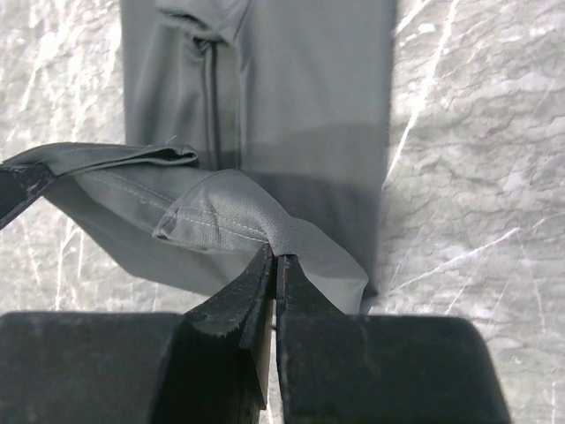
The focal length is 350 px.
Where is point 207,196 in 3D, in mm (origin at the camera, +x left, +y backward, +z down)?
(41, -173, -7)

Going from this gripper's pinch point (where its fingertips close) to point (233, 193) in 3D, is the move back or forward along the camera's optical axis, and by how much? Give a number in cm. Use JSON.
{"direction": "forward", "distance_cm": 2.0}

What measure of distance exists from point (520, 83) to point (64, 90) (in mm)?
375

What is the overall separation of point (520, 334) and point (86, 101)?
39.7 centimetres

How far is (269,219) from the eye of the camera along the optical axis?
149mm

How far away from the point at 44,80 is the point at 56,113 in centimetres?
3.4

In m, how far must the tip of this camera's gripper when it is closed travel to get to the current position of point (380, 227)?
0.114

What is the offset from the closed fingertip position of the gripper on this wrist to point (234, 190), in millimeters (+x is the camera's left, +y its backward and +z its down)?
(22, -21, -28)

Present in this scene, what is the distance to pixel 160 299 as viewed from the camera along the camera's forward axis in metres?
0.330

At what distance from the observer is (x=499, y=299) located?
0.220 m

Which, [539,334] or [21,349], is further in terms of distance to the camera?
[539,334]

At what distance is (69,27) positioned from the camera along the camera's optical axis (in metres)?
0.315

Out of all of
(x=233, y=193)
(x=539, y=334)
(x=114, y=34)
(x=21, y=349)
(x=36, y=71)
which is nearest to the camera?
(x=21, y=349)

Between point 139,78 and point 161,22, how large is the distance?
49mm

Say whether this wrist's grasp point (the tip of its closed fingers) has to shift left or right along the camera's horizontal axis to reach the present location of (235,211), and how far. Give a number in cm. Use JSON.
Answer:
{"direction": "left", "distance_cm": 2.0}

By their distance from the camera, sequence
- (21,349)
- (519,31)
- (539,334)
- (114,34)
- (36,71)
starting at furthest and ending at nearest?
(36,71) > (114,34) > (539,334) > (519,31) > (21,349)

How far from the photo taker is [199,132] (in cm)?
28.1

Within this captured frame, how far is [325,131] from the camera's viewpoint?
24.3 cm

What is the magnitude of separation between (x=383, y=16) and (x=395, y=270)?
167 millimetres

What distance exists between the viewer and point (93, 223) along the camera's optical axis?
23.4 cm

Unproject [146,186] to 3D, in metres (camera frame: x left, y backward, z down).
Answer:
(0.083, -0.201, -0.014)

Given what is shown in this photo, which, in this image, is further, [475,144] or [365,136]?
[365,136]

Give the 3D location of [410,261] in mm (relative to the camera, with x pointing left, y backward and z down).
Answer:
(-83, -236, 35)

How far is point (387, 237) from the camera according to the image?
0.786 feet

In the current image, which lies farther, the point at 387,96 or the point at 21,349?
the point at 387,96

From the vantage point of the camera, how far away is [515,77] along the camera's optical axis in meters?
0.197

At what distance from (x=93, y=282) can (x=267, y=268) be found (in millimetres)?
325
